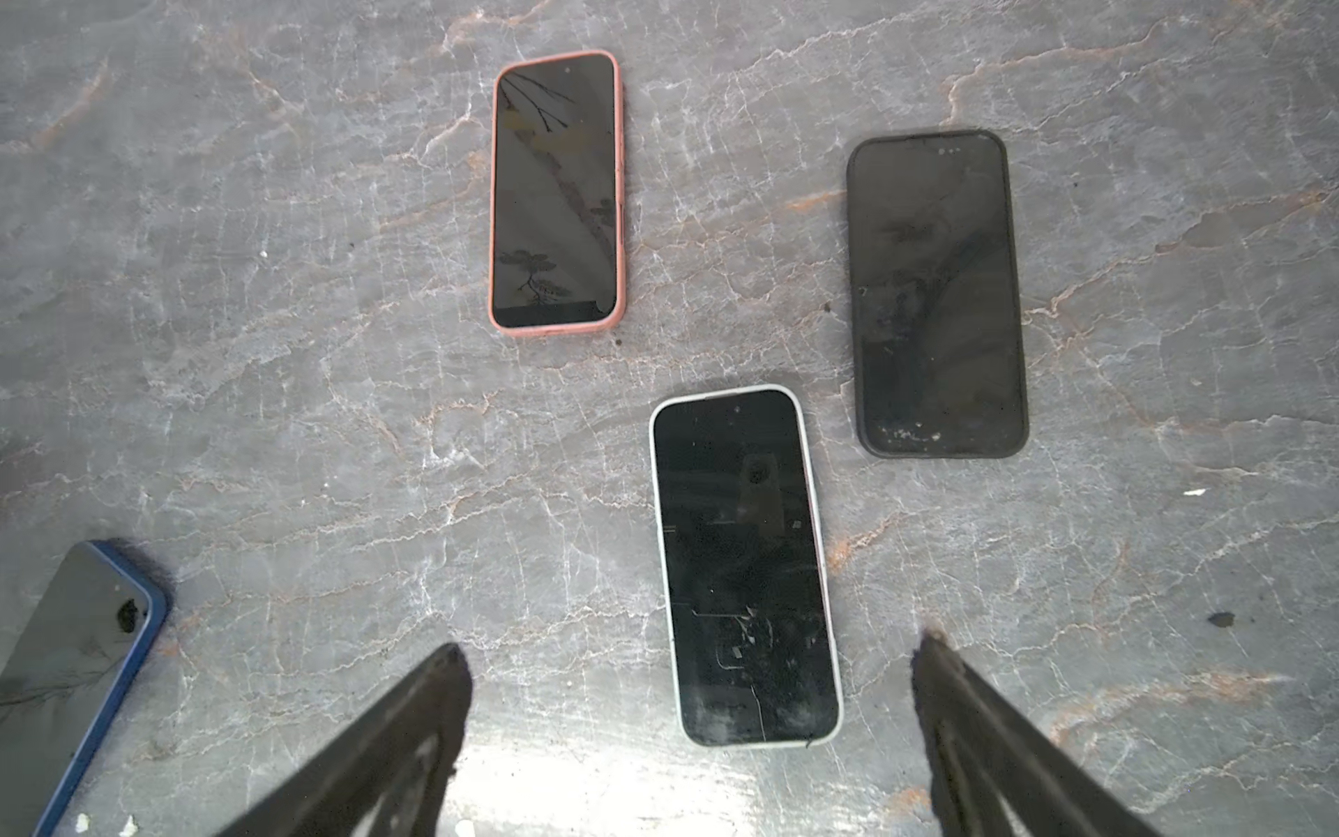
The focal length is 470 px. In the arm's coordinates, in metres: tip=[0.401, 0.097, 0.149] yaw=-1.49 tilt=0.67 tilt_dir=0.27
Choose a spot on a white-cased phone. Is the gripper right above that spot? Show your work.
White-cased phone: at (747, 566)
Spot straight below the gripper: (723, 571)
Offset right in the image ≈ 0.011 m
Offset up in the image ≈ 0.002 m
Image right, in the arm's axes = (cos(yaw), sin(yaw)) = (cos(-1.49), sin(-1.49)) = (0.081, -0.997)
Image up, in the arm's axes = (-sin(yaw), cos(yaw)) = (0.997, 0.081)
Move = offset right · image right + offset up · image up = 0.011 · (0.081, -0.997) + 0.002 · (0.997, 0.081) = (0.003, -0.011) m
Goal = tip + move = (0.401, 0.097) + (0.003, -0.011) = (0.404, 0.086) m
Length of the move = √(0.003² + (-0.011)²) = 0.011 m
Lined up (within 0.02 m)? 0.011 < 0.02, so yes
